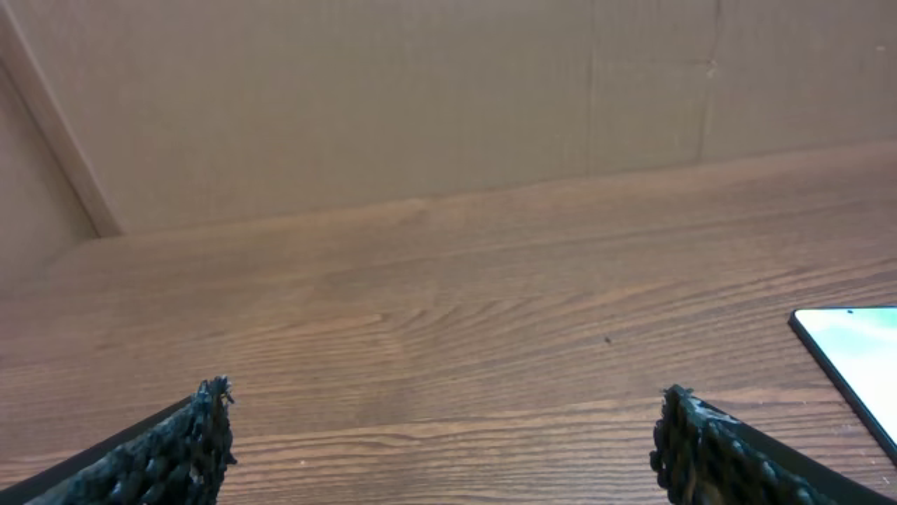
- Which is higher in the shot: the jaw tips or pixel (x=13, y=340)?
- pixel (x=13, y=340)
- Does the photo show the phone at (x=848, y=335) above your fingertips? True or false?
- true
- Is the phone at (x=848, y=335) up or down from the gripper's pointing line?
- down
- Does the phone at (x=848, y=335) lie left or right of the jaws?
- right
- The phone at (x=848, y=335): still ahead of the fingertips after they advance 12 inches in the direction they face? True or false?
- false
